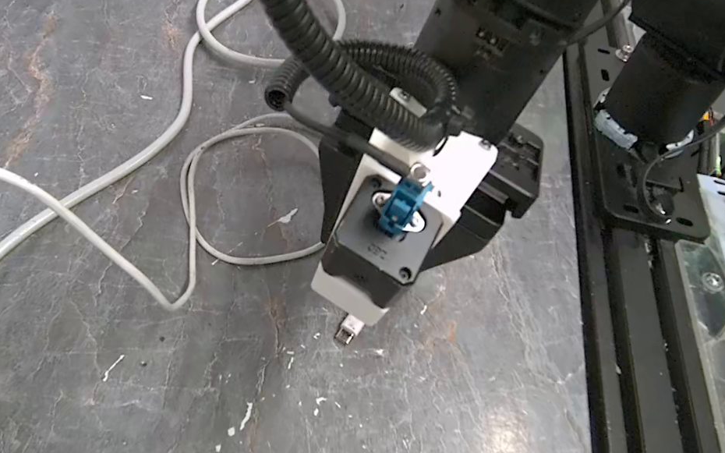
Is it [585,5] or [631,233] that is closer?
[585,5]

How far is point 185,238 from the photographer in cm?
31.2

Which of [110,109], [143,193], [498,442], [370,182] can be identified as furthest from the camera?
[110,109]

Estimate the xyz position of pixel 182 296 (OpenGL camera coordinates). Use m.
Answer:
(-0.103, -0.038, -0.286)

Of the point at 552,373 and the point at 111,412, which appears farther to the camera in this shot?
the point at 552,373

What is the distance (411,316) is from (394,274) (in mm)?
134

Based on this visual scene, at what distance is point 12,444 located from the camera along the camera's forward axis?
22.7 cm

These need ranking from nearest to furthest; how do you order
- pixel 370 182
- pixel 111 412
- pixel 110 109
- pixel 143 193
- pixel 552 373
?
1. pixel 370 182
2. pixel 111 412
3. pixel 552 373
4. pixel 143 193
5. pixel 110 109

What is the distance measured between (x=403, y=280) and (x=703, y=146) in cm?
36.0

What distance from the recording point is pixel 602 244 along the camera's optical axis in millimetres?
368

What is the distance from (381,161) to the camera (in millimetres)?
203

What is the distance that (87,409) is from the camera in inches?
9.53

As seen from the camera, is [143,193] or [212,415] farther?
[143,193]

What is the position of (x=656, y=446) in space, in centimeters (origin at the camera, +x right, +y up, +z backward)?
(14.9, -10.6, -28.5)

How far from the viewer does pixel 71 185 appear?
321mm

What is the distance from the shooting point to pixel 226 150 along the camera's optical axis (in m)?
0.36

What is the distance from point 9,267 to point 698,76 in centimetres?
44.3

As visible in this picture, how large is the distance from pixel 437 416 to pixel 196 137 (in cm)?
23.7

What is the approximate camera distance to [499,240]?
0.35 metres

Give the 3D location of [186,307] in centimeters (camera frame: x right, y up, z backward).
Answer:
(-10.0, -4.3, -28.5)

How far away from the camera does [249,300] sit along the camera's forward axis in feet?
0.96

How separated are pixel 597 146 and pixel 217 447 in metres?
0.33

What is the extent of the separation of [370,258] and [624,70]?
0.31 metres
